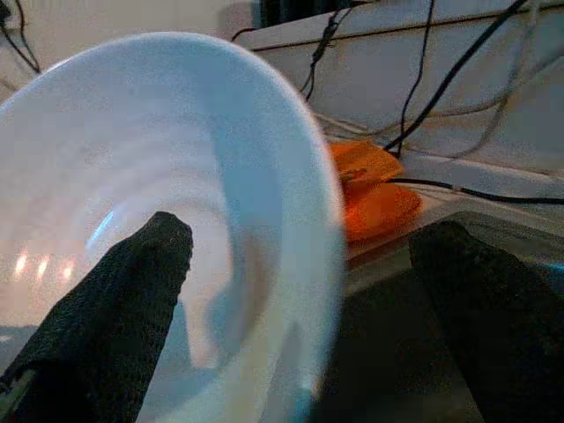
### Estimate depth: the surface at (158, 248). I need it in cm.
8.2

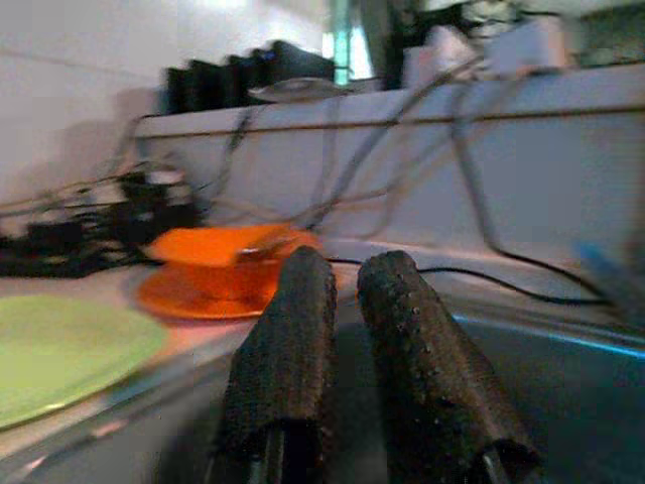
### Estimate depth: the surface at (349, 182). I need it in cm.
54.9

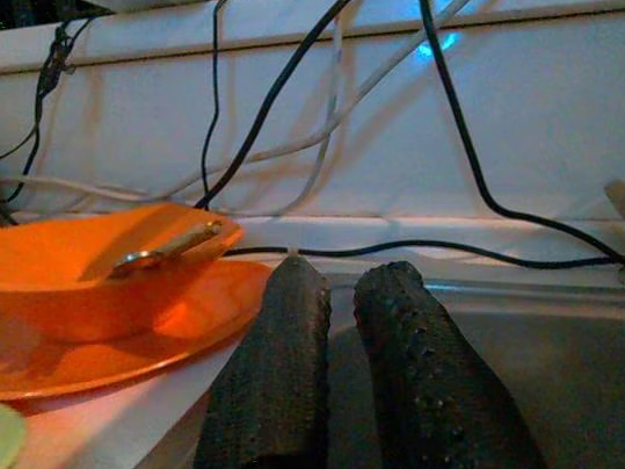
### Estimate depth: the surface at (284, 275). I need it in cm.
9.7

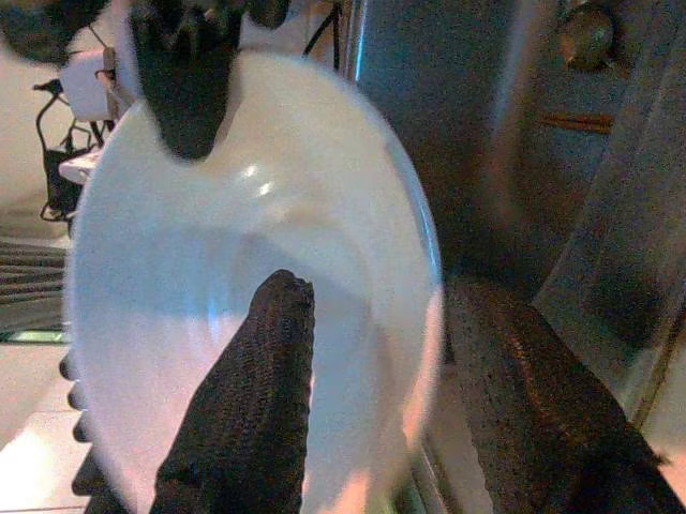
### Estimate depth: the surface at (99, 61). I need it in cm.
43.2

